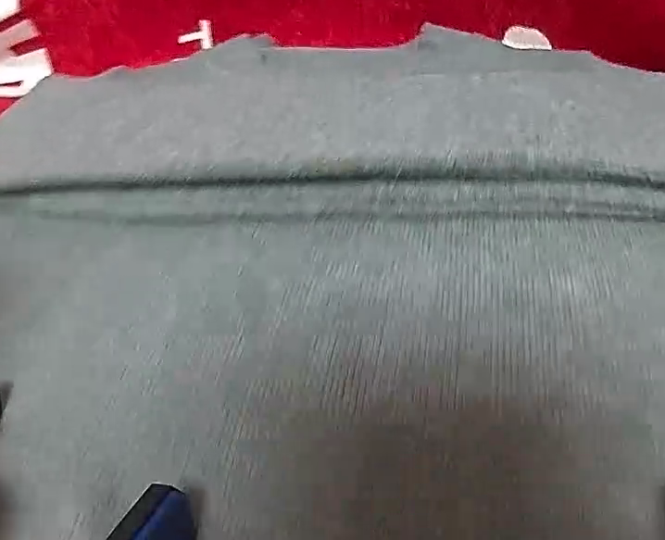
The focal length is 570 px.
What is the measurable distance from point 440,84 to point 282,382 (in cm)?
18.2

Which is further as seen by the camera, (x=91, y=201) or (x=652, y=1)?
(x=652, y=1)

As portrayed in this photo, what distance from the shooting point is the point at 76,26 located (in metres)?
0.449

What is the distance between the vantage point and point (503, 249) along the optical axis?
0.529ft

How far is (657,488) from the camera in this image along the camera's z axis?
3.84 inches

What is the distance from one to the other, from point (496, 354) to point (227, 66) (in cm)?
28.1

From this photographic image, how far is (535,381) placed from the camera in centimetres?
12.4

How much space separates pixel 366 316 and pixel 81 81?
1.008 feet

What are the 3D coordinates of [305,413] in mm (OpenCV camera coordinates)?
(-7, 32, 126)

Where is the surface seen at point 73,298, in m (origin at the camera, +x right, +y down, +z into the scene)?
(-0.083, 0.007, 0.169)

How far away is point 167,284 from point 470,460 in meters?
0.103

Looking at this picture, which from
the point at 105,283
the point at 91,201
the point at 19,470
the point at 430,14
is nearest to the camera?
the point at 19,470

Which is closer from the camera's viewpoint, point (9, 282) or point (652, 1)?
point (9, 282)

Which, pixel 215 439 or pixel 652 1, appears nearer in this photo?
pixel 215 439

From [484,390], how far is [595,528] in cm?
4.1

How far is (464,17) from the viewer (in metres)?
0.355

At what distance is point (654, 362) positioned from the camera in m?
0.122

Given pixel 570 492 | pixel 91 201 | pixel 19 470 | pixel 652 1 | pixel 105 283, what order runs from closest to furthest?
pixel 570 492 < pixel 19 470 < pixel 105 283 < pixel 91 201 < pixel 652 1

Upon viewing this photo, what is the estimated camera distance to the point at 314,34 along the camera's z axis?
1.299 ft

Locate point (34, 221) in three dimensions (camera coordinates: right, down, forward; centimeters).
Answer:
(-12.3, -2.2, 21.1)

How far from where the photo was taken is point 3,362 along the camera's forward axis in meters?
0.152

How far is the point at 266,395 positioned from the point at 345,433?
0.022m

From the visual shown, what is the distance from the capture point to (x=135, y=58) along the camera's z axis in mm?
459
